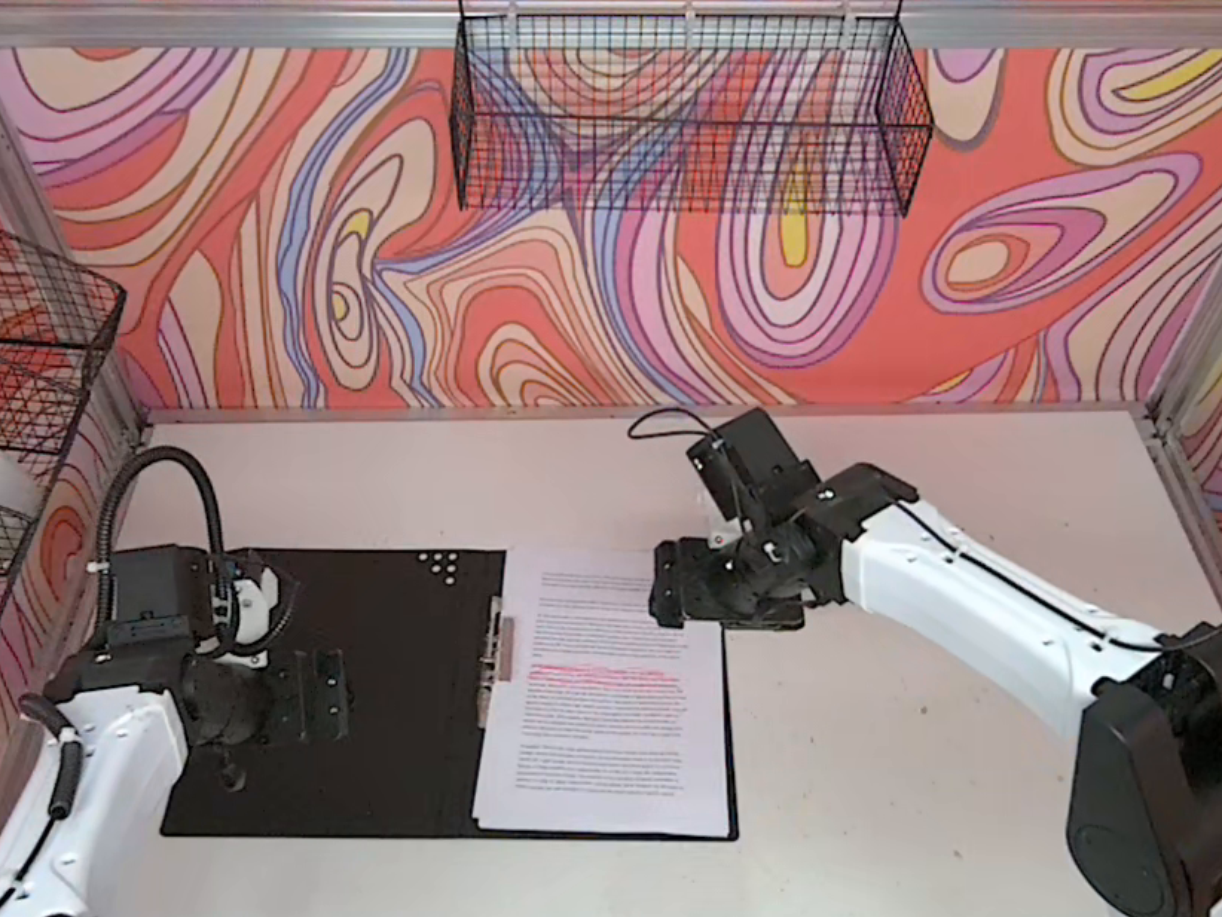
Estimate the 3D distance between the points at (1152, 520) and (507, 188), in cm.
75.7
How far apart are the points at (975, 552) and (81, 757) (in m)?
0.49
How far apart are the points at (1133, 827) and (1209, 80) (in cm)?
78.1
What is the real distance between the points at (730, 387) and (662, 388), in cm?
8.0
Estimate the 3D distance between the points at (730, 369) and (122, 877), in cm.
89.7
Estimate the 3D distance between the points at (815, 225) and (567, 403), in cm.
35.0
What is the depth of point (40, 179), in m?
1.03
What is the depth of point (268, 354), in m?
1.21
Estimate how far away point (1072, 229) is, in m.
1.12
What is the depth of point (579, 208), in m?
1.09
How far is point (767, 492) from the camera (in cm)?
73.2
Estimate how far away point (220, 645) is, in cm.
76.2
